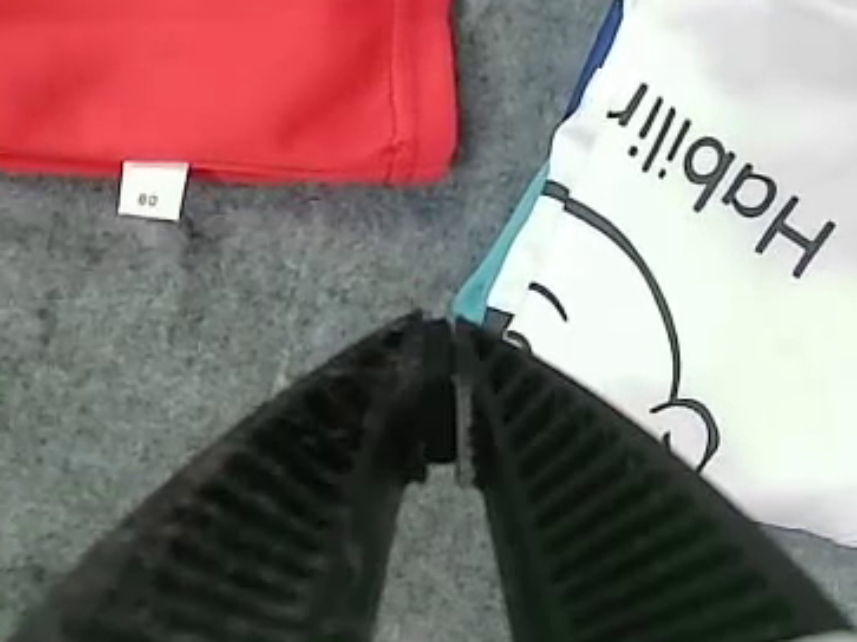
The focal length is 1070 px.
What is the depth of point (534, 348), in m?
0.28
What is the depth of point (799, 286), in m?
0.30
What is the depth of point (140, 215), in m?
0.28
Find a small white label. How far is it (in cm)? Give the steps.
Position in the image: (149, 185)
Opposite edges: (122, 185), (183, 193)
Size in the image = sqrt((183 - 122)^2 + (193 - 185)^2) = 62 px
Actual size: about 1.5 cm
Depth = focal length * actual size / size in the image = 1070 * 1.5 / 62 = 25.9 cm
